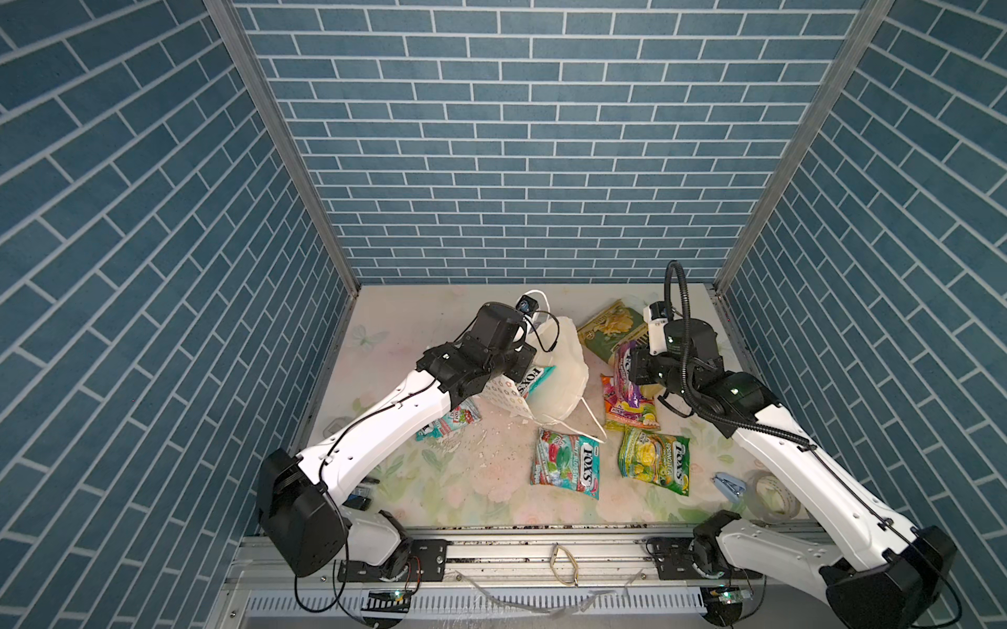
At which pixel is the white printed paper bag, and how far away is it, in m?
(558, 401), 0.881 m
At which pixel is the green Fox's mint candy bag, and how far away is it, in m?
(467, 414), 0.927 m
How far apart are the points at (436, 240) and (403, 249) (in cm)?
10.6
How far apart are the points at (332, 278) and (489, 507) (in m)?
0.797
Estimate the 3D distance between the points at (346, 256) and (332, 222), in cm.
12.4
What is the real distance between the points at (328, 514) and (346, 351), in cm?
75.0
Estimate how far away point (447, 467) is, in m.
0.874
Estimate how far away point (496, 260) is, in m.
1.193
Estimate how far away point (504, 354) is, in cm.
63.9
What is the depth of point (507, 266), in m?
1.220
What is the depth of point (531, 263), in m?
1.211
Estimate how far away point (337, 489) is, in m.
0.416
